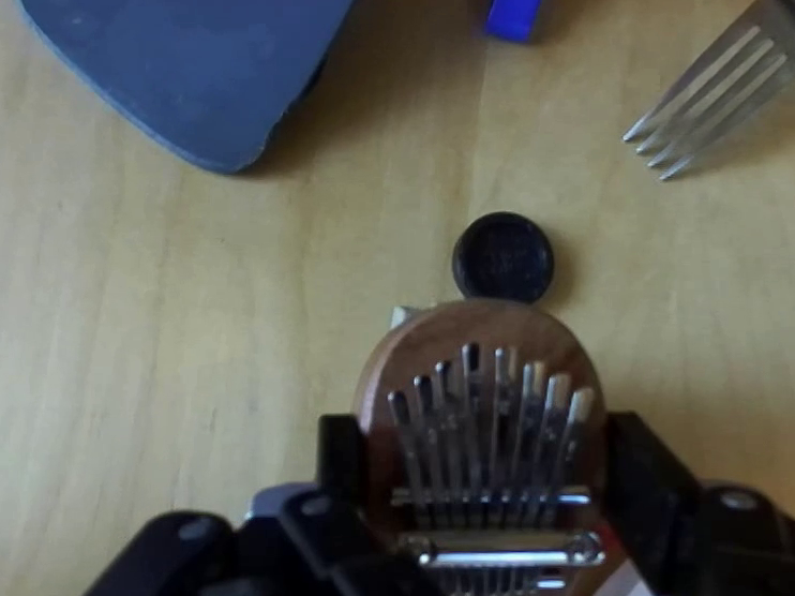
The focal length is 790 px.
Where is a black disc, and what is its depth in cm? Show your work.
Position in the image: (500, 256)
Endpoints: (454, 250), (554, 262)
Size in pixels = √((554 - 454)² + (262 - 250)²) = 101 px
Physical size ≈ 3.2 cm
Distance from the camera = focal length · physical size / size in pixels = 790 · 3.2 / 101 = 25.0 cm
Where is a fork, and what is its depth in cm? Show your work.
Position in the image: (743, 73)
Endpoints: (719, 36), (776, 93)
Size in pixels = √((776 - 719)² + (93 - 36)²) = 81 px
Physical size ≈ 2.6 cm
Distance from the camera = focal length · physical size / size in pixels = 790 · 2.6 / 81 = 25.4 cm
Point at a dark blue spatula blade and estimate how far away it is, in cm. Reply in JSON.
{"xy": [201, 59], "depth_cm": 23.6}
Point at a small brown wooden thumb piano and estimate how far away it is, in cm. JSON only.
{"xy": [494, 421], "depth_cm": 15.6}
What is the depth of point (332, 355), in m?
0.242
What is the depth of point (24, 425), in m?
0.227
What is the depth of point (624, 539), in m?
0.153
